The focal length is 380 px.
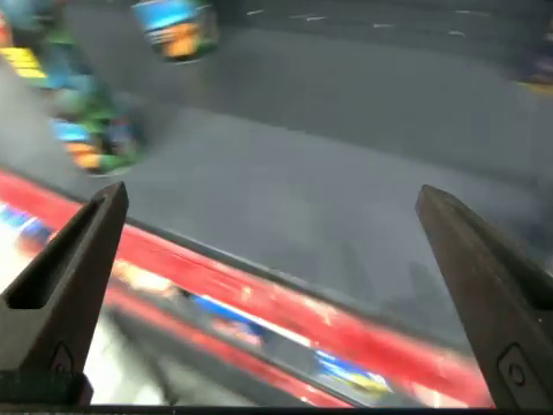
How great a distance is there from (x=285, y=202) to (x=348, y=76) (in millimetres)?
163

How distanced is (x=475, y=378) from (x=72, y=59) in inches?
13.89

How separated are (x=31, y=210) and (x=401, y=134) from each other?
0.367 m

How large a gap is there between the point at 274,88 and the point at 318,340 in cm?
25.2

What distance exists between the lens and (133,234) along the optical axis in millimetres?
319

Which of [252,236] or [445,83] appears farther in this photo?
[445,83]

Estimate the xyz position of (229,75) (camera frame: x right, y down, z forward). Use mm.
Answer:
(-52, -146, 413)

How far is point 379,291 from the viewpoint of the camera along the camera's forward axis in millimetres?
273

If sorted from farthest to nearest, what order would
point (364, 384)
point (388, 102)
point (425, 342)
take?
point (364, 384) > point (388, 102) > point (425, 342)

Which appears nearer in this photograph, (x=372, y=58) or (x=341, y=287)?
(x=341, y=287)

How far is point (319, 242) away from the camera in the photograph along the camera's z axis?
0.977ft

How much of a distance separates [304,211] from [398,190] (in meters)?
0.078

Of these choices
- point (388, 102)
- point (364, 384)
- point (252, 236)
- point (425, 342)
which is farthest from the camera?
point (364, 384)

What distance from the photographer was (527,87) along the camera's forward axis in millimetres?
360

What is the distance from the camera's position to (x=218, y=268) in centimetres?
29.8

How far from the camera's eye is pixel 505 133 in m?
0.336

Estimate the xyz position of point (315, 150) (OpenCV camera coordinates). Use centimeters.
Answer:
(3.4, -5.2, 34.7)

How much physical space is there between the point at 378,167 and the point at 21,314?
0.299 m

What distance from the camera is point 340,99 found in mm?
377

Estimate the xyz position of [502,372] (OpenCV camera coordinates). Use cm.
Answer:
(4.9, 3.6, 8.6)

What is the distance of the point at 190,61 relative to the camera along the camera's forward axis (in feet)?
1.420

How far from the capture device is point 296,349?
25.71 inches

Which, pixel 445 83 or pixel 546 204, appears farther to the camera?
pixel 445 83
